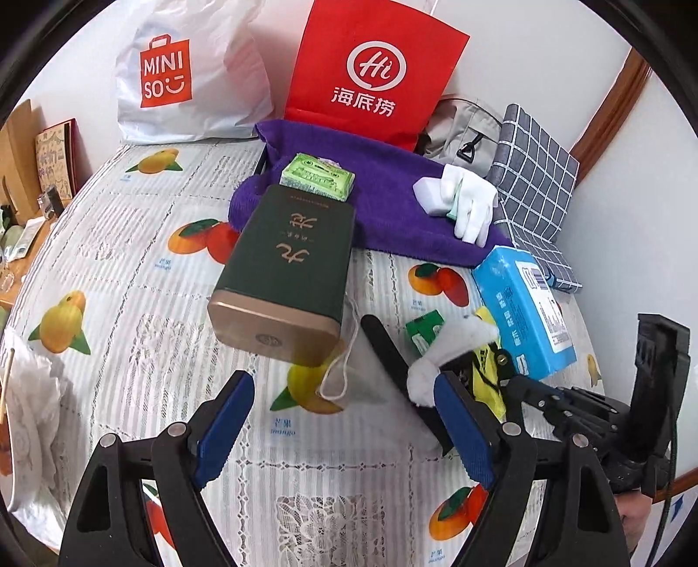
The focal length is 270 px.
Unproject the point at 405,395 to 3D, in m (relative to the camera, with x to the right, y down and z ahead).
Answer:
(0.050, 0.075, 0.205)

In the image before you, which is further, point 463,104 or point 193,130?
point 463,104

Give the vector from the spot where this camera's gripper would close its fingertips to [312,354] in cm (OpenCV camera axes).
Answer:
(-2.1, -0.1, 4.5)

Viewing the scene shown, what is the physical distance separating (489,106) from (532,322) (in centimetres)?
38.4

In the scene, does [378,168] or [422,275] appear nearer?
[422,275]

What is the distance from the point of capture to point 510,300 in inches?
9.96

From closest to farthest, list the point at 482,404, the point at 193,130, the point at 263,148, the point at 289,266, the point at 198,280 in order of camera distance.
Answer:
the point at 482,404
the point at 289,266
the point at 198,280
the point at 193,130
the point at 263,148

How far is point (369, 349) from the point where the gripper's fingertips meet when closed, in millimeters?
92

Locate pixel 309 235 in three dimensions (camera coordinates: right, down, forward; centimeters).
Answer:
(-2.4, -4.6, 17.9)

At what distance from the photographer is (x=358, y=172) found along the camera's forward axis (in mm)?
353

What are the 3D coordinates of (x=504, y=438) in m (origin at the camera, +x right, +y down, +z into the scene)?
(0.049, 0.042, 0.064)

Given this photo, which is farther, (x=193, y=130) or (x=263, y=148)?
(x=263, y=148)

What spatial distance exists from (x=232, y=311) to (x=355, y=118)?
367mm

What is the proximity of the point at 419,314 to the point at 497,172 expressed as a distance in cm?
30.1

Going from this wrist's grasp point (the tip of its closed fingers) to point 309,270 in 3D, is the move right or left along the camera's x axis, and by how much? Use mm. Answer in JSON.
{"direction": "left", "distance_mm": 22}

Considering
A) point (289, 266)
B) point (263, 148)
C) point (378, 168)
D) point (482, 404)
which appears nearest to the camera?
point (482, 404)

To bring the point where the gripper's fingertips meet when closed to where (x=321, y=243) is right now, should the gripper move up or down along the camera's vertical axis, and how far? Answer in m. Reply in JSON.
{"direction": "up", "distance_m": 0.075}

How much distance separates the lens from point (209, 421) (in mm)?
73

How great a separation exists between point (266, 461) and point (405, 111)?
46.9cm

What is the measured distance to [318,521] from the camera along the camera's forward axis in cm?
13.8

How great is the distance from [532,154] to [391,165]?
26.6 centimetres

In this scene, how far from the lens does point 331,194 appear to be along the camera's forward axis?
26.4cm

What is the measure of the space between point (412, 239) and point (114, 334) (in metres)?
0.292

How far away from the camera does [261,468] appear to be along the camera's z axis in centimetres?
14.7

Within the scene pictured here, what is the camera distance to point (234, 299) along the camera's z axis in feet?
0.459

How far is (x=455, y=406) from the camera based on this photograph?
0.089m

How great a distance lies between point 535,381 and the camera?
0.180 meters
